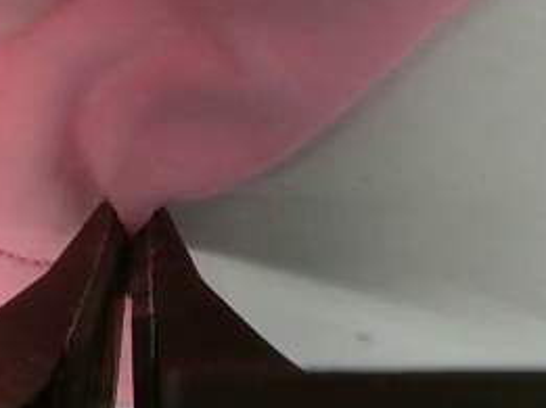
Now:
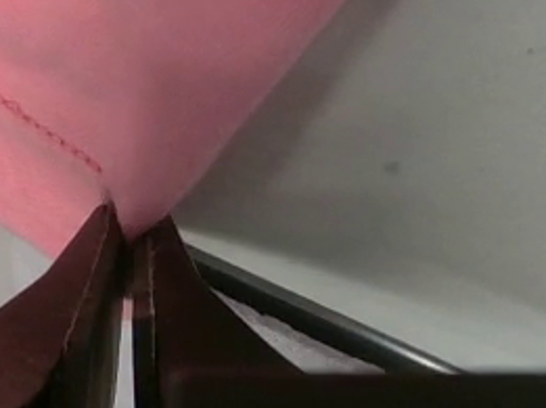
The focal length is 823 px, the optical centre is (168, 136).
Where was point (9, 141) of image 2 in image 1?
hidden
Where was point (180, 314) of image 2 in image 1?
on the gripper
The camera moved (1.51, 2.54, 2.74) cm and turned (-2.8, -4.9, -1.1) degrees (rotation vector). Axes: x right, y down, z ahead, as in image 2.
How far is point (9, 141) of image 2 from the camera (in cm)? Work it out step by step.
In image 1: hidden, so can't triangulate
Estimated depth ≈ 14.7 cm
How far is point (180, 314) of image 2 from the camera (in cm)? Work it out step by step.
In image 1: it moves with the camera, so can't triangulate
Estimated depth ≈ 9.7 cm
